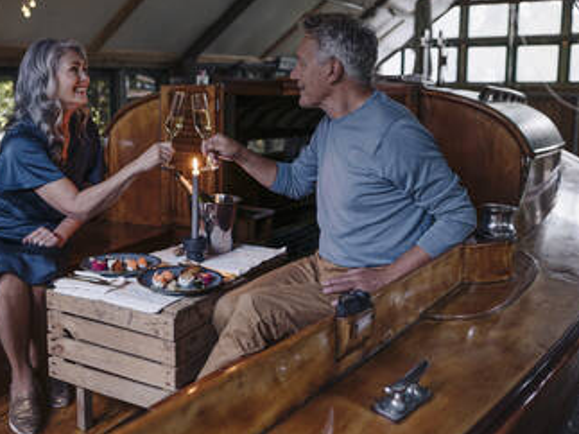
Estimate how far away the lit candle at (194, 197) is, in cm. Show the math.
Opposite edges: (195, 156), (195, 239)
True span ≈ 30.6 cm
Apparent span = 239 - 156 = 83 px
Focal length ≈ 620 px
Depth = focal length * true span / apparent span = 620 * 30.6 / 83 = 228.6 cm
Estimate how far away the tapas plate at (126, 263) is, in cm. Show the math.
Opposite edges: (82, 264), (161, 264)
True span ≈ 29.4 cm
Apparent span = 161 - 82 = 79 px
Depth = focal length * true span / apparent span = 620 * 29.4 / 79 = 230.7 cm
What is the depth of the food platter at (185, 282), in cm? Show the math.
Opposite edges: (137, 279), (223, 279)
True span ≈ 29.6 cm
Apparent span = 223 - 137 = 86 px
Depth = focal length * true span / apparent span = 620 * 29.6 / 86 = 213.4 cm
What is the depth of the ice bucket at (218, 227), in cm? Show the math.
Opposite edges: (221, 193), (213, 254)
True span ≈ 25.6 cm
Apparent span = sqrt((221 - 213)^2 + (254 - 193)^2) = 62 px
Depth = focal length * true span / apparent span = 620 * 25.6 / 62 = 256.0 cm
